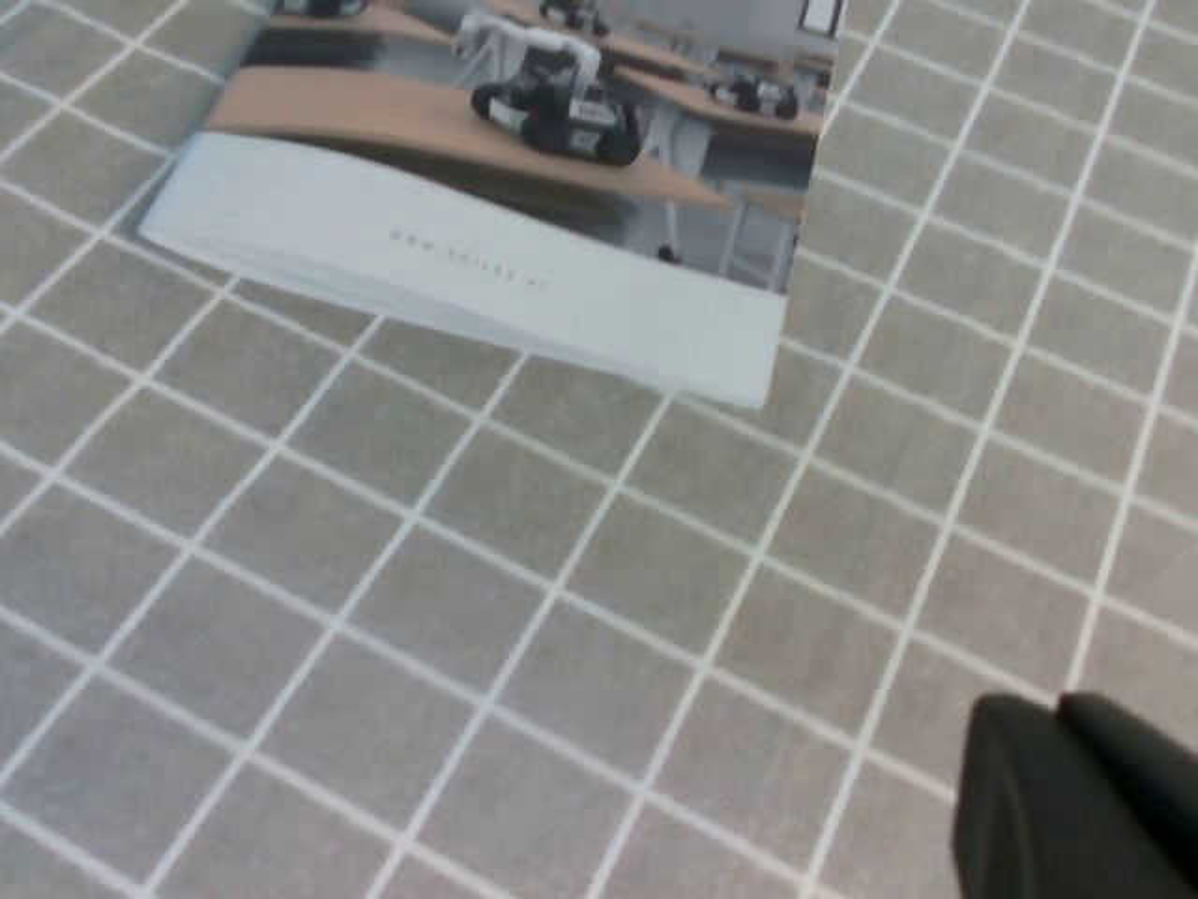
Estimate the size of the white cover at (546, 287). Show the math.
Actual span ≈ 20.7 cm
Opposite edges: (170, 180), (773, 353)
Span in pixels = √((773 − 170)² + (353 − 180)²) = 627 px
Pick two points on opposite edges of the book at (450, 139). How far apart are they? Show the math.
Actual span ≈ 20.7 cm
Opposite edges: (224, 95), (802, 209)
Span in pixels = √((802 − 224)² + (209 − 95)²) = 589 px
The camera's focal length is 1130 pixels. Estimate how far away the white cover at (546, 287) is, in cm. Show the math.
Distance = focal length × actual span ÷ span in pixels = 1130 × 20.7 ÷ 627 = 37.3 cm
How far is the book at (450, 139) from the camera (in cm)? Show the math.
Distance = focal length × actual span ÷ span in pixels = 1130 × 20.7 ÷ 589 = 39.7 cm
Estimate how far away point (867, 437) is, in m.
0.370
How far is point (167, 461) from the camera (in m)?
0.338
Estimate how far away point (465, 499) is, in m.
0.342
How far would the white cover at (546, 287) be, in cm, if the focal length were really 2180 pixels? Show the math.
Distance = focal length × actual span ÷ span in pixels = 2180 × 20.7 ÷ 627 = 72.0 cm
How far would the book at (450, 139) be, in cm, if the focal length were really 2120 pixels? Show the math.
Distance = focal length × actual span ÷ span in pixels = 2120 × 20.7 ÷ 589 = 74.5 cm
